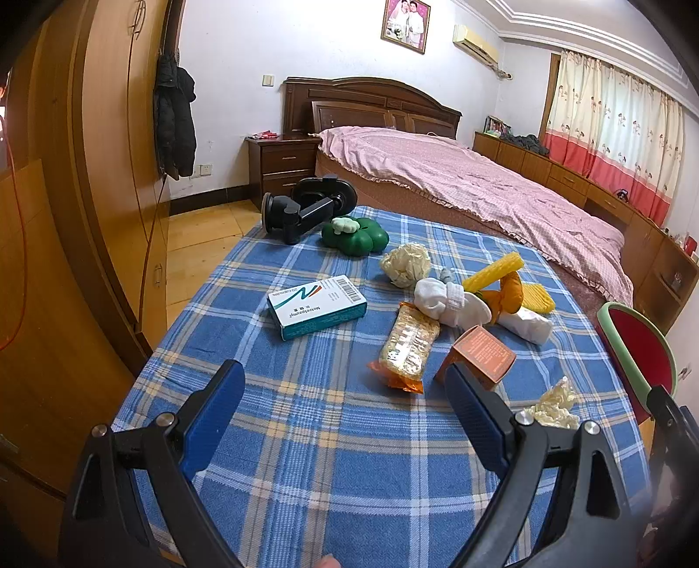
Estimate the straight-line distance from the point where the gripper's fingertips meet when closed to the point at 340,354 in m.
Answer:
0.108

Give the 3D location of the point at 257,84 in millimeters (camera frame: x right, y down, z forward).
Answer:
(-645, -1478, 1440)

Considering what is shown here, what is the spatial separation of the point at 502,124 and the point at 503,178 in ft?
6.890

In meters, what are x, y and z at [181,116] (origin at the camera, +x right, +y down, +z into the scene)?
(-0.855, -0.895, 0.979)

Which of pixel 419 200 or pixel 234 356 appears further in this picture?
pixel 419 200

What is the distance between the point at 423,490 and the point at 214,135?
6.908 ft

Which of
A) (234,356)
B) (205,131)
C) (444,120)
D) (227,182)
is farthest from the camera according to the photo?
(444,120)

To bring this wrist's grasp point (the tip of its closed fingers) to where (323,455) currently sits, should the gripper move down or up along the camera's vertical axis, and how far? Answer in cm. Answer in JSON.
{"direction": "down", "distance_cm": 8.0}

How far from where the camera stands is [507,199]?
3.470 ft

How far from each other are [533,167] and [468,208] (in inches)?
99.31

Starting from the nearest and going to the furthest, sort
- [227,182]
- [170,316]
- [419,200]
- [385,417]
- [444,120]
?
1. [385,417]
2. [170,316]
3. [419,200]
4. [227,182]
5. [444,120]

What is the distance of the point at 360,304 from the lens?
0.264 metres

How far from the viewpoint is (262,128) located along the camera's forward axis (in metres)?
1.682

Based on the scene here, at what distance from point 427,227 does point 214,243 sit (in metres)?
1.330

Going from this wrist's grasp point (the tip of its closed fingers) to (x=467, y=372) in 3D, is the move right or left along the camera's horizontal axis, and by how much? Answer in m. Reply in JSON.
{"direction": "right", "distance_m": 0.048}

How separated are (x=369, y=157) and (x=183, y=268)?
1183 mm

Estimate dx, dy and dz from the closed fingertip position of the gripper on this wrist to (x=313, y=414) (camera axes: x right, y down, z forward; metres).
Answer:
(-0.024, 0.059, 0.055)

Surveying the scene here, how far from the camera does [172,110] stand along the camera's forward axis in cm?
92.0

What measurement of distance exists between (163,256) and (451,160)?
194.3cm

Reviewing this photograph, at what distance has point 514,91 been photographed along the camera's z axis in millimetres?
2389

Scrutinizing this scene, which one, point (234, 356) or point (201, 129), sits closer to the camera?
point (234, 356)

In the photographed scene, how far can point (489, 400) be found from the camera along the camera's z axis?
0.077 m

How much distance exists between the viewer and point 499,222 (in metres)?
0.853

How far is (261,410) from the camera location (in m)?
0.182

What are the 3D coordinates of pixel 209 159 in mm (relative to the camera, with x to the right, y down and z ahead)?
(-998, -946, 1608)

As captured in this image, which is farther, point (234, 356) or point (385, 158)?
point (385, 158)

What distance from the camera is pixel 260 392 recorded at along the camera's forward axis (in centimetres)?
19.5
